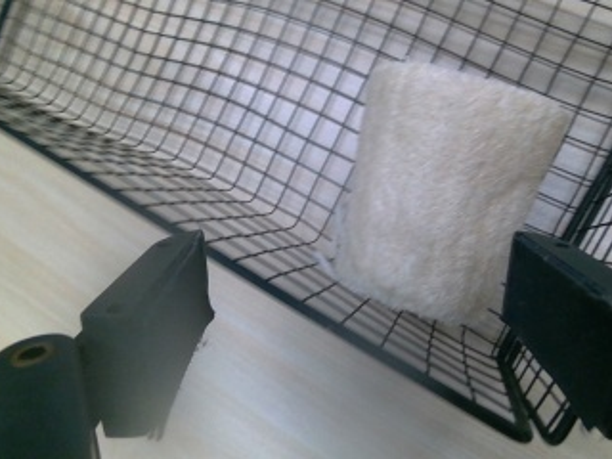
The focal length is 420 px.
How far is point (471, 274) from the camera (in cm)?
12.7
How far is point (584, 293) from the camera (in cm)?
7.1
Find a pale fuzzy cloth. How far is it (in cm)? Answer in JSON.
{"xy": [461, 138], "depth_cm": 11.9}
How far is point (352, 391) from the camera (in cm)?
19.1
